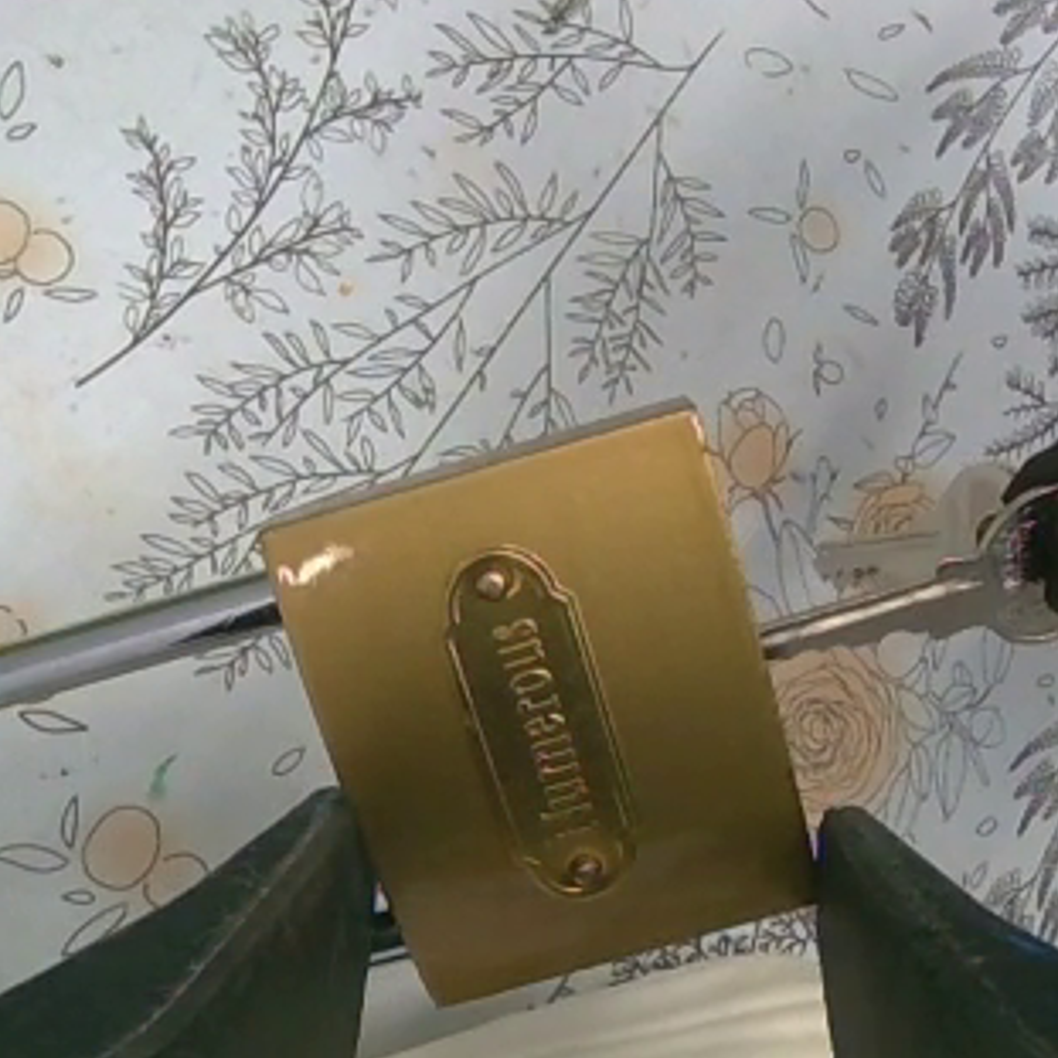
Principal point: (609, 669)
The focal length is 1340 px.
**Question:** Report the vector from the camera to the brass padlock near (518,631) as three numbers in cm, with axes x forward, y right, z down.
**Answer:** (13.2, -0.9, -0.4)

